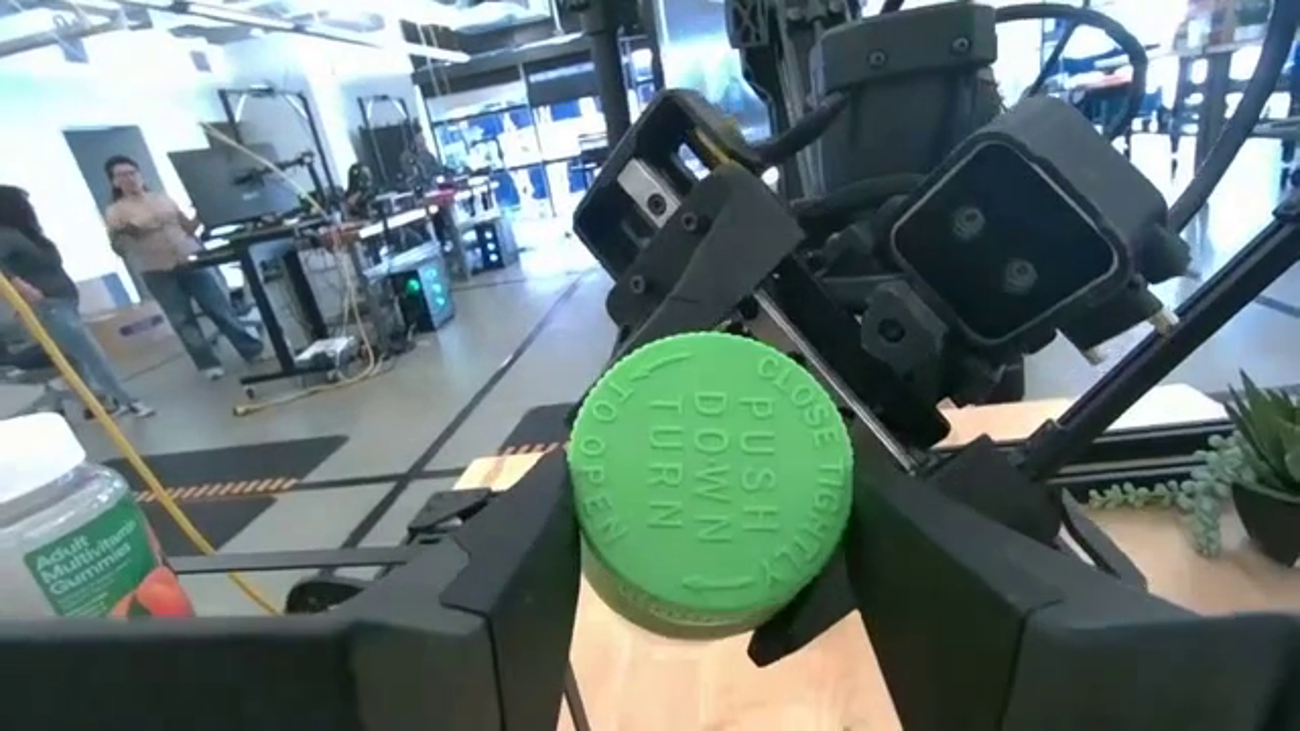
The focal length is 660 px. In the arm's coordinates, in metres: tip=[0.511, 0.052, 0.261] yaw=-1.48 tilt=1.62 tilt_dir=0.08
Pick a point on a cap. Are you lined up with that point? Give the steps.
Cap: at (711, 478)
Spot straight below the gripper: (716, 486)
Error right in the picture ≈ -0.001 m
Error up in the picture ≈ -0.006 m
Picture right, in the arm's axes = (cos(yaw), sin(yaw)) = (cos(-1.48), sin(-1.48)) = (0.091, -0.996)
Picture up, in the arm's axes = (-sin(yaw), cos(yaw)) = (0.996, 0.091)
Move = error right × picture right + error up × picture up = -0.001 × (0.091, -0.996) + (-0.006) × (0.996, 0.091) = (-0.006, 0.000) m
Target = tip + move = (0.511, 0.052) + (-0.006, 0.000) = (0.505, 0.052) m
Distance to move = √((-0.006)² + 0.000²) = 0.006 m
Lined up (within 0.02 m)? 0.006 < 0.02, so yes
